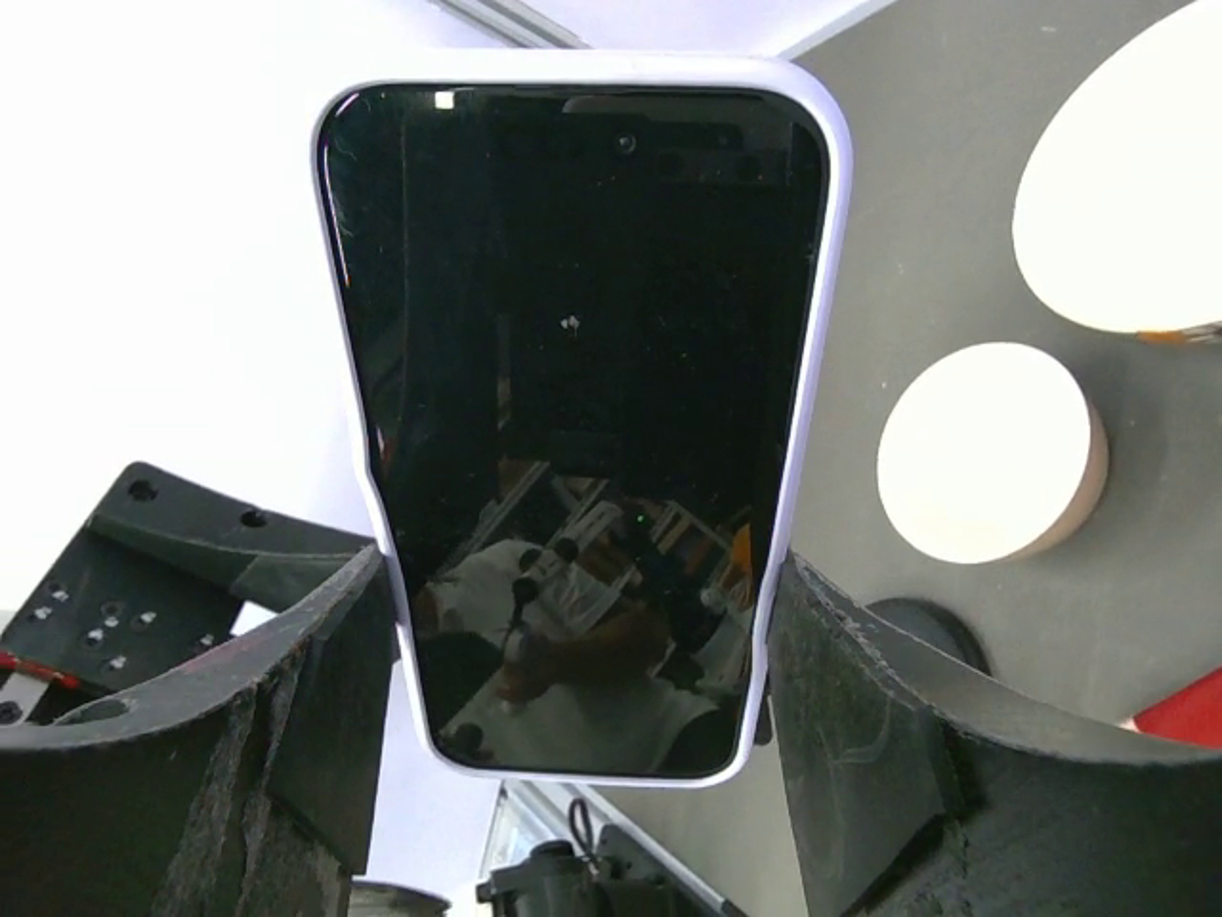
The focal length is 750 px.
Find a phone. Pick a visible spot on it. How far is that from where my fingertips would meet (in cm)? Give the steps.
Where the fingertips would meet: pixel (592, 566), depth ~ 14.9 cm
Phone: pixel (587, 243), depth ~ 10.6 cm
Ahead = object depth - fingertip depth = 10.6 - 14.9 = -4.3 cm
Right of the fingertips ~ 0.0 cm
Down from the fingertips ~ -5.1 cm
Straight-line distance = sqrt(ahead**2 + right**2 + down**2) = sqrt((-4.3)**2 + 0.0**2 + (-5.1)**2) = 6.7 cm
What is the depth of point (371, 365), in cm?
11.7
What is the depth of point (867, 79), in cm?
60.6
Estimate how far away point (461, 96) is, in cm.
9.6
